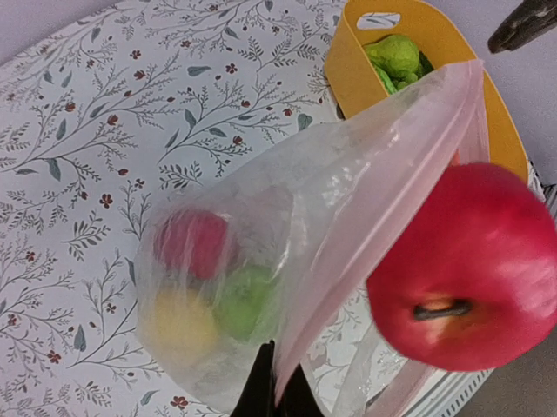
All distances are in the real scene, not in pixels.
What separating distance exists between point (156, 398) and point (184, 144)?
0.995 feet

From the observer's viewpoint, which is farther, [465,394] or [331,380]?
[465,394]

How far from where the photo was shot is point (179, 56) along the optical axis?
14.28 inches

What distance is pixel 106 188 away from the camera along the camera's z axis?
311 mm

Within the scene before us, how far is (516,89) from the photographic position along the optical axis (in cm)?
46.8

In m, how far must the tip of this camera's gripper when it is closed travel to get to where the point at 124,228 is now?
0.275

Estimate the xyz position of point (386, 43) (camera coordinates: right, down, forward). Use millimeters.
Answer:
(164, -238, 372)

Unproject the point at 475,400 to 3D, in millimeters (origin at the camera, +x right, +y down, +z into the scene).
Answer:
(330, 323, 338)

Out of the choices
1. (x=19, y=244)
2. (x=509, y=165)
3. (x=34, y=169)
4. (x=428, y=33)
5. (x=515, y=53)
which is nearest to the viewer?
(x=19, y=244)

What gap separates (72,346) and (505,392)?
0.682 metres

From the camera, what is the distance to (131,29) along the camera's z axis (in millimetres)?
359

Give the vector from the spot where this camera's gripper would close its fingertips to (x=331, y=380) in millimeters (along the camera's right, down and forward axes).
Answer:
(67, 161, 219)

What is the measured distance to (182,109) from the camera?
0.348m

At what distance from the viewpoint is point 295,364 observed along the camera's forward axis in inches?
2.91

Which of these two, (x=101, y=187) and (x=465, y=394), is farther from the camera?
(x=465, y=394)

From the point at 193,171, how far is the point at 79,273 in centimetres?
18.3

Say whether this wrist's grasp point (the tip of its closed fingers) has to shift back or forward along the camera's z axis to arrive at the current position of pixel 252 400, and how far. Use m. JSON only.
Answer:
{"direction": "back", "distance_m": 0.033}

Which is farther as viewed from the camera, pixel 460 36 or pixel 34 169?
pixel 460 36

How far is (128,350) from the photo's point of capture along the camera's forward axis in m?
0.279

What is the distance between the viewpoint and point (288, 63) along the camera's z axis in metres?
0.391

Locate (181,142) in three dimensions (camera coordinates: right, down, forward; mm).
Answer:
(-113, -75, 339)

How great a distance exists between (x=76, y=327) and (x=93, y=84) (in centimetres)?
31.5

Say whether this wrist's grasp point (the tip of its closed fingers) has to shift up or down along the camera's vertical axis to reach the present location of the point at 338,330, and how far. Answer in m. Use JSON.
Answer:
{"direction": "down", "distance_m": 0.099}

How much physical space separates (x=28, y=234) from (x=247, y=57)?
37.6cm

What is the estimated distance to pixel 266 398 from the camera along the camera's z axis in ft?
0.204

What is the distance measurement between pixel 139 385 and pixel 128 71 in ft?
1.308

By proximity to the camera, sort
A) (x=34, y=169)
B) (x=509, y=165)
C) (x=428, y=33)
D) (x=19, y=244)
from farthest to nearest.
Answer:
(x=428, y=33)
(x=509, y=165)
(x=34, y=169)
(x=19, y=244)
